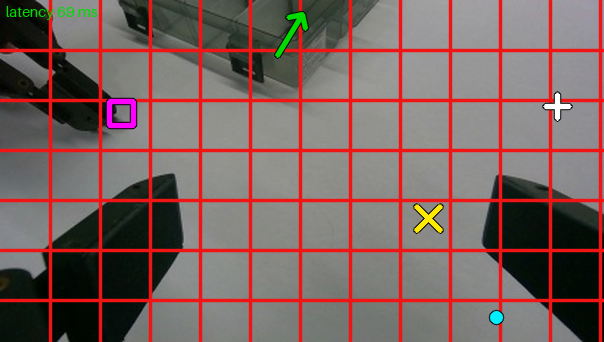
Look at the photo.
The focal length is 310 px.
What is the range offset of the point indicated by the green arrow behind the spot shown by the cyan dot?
about 10.5 centimeters
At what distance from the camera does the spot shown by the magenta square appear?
about 22.9 centimeters
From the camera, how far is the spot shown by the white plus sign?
about 20.8 centimeters
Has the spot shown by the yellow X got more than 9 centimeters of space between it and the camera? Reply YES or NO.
YES
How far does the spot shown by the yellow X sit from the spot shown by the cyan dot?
about 5.6 centimeters
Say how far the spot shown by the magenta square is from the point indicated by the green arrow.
about 16.1 centimeters
